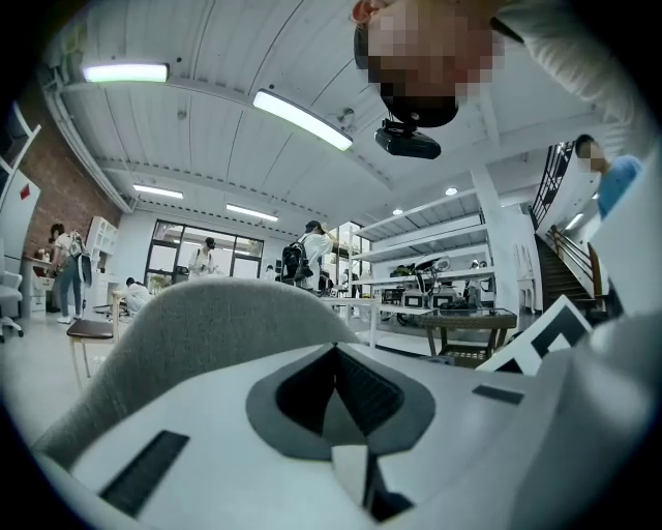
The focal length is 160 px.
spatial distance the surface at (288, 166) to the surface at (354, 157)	1.13 metres
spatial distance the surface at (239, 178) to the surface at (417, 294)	3.64 metres
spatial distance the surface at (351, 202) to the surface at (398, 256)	1.83 metres
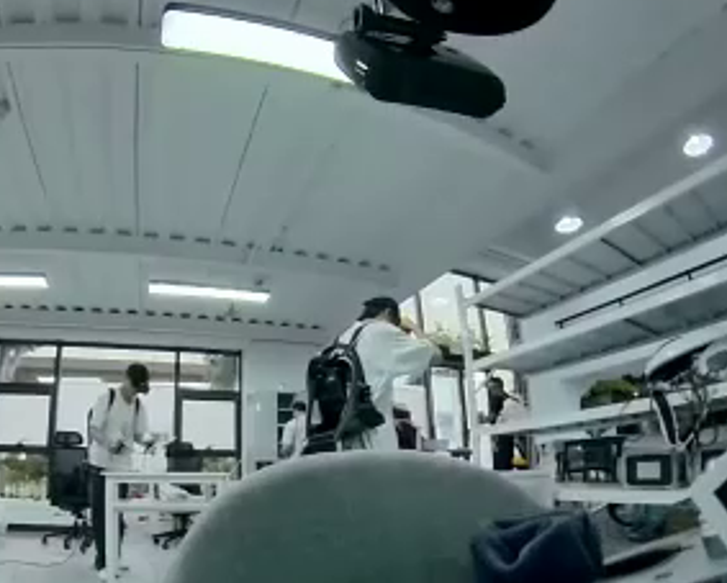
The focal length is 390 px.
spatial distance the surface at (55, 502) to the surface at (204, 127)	3.73 metres
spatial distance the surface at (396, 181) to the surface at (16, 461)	5.07 metres
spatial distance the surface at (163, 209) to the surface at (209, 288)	0.91 metres
